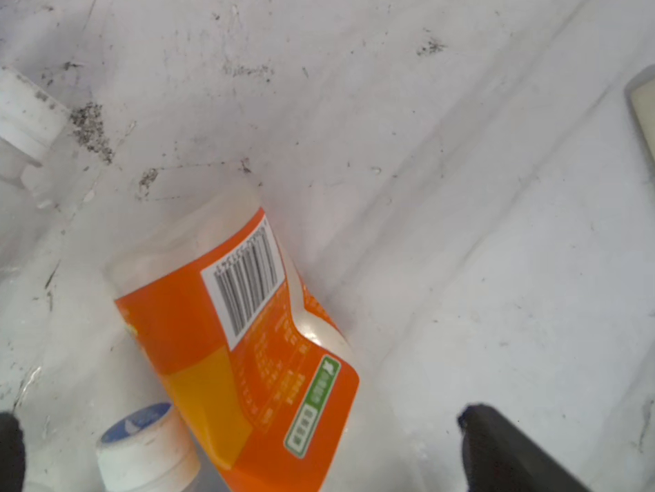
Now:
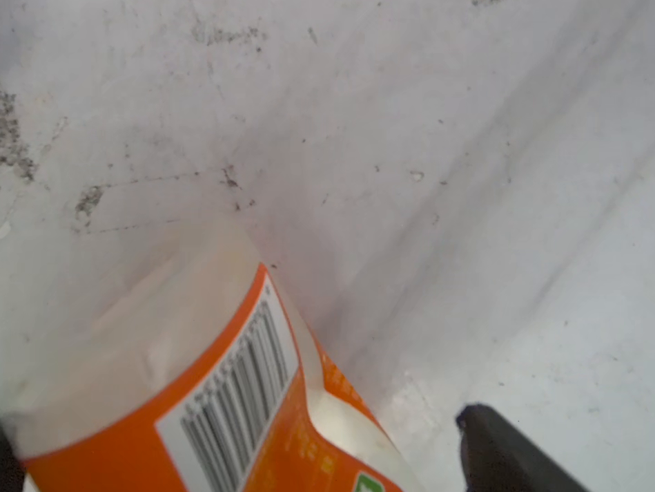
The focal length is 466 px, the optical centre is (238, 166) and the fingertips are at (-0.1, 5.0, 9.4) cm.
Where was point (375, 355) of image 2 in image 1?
[344, 295]
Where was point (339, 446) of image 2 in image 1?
[312, 340]
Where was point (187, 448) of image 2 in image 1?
[217, 289]
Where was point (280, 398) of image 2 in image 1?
[272, 291]
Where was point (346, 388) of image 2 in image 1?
[320, 310]
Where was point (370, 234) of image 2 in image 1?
[342, 210]
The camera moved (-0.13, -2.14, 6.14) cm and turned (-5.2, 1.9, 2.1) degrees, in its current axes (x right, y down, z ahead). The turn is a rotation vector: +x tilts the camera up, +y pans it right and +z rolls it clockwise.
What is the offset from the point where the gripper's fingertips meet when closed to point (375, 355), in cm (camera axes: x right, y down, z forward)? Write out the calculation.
In image 1: (344, 295)
Lens distortion: small
With the camera's turn undone = (344, 295) rotated by (5.2, -1.9, -2.1) degrees = (330, 246)
Parallax in y = 246 - 355 = -109 px
Pixels from centre = 246 - 166 = 80 px
Depth = (focal length × move down - pixels from centre × move ahead) / parallax = (466 × (-2.14) - 80 × 6.14) / (-109) = (-997.24 - 491.2) / (-109) = -1488.44 / (-109) = 13.7 cm
Right of the camera ≈ 4.0 cm
Down from the camera ≈ 5.2 cm
From the fingertips = (right, down, depth) - fingertips = (4.0, 5.2, 13.7) - (-0.1, 5.0, 9.4) = (4.1, 0.2, 4.3) cm
Would closing now pinch that exact spot? no
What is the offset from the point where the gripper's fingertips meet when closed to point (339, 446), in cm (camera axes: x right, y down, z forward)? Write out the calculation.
In image 1: (312, 340)
Lens distortion: small
With the camera's turn undone = (312, 340) rotated by (5.2, -1.9, -2.1) degrees = (300, 290)
Parallax in y = 290 - 446 = -156 px
Pixels from centre = 290 - 166 = 124 px
Depth = (focal length × move down - pixels from centre × move ahead) / parallax = (466 × (-2.14) - 124 × 6.14) / (-156) = (-997.24 - 761.36) / (-156) = -1758.6 / (-156) = 11.3 cm
Right of the camera ≈ 2.5 cm
Down from the camera ≈ 6.4 cm
From the fingertips = (right, down, depth) - fingertips = (2.5, 6.4, 11.3) - (-0.1, 5.0, 9.4) = (2.6, 1.4, 1.9) cm
Would closing now pinch that exact spot? no
